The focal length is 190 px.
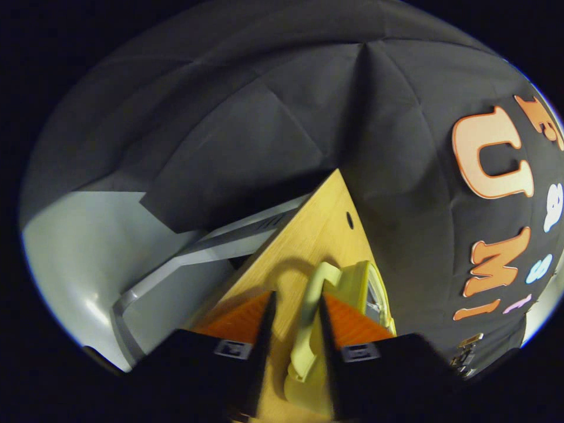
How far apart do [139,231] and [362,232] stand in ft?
3.014

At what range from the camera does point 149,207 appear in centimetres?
71.6

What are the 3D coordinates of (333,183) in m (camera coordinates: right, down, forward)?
(0.136, -0.086, 0.477)

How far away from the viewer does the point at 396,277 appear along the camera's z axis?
62.4cm

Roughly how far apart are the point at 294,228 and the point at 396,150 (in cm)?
45.2

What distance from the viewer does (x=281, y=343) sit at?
0.121 m

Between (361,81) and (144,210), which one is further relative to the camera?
(144,210)

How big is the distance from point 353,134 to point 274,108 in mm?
248

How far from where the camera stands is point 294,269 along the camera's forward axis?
0.622ft

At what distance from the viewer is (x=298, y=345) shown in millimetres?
116

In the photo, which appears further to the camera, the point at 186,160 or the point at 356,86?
the point at 186,160

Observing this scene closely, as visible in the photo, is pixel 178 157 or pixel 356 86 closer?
pixel 356 86

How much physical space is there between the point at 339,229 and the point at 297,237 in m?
0.184

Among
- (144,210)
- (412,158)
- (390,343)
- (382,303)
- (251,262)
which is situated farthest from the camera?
(144,210)

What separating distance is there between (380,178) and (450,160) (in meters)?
0.247

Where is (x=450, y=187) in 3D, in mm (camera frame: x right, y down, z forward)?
(503, -89, 394)

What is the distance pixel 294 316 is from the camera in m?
0.152

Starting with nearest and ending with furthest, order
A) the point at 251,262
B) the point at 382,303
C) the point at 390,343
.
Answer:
the point at 390,343
the point at 251,262
the point at 382,303

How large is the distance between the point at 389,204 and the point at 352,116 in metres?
0.334

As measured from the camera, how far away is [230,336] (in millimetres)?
70

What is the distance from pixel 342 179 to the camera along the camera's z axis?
57.8cm

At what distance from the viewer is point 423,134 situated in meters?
0.385

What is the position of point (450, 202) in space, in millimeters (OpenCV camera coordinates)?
(515, -36, 404)
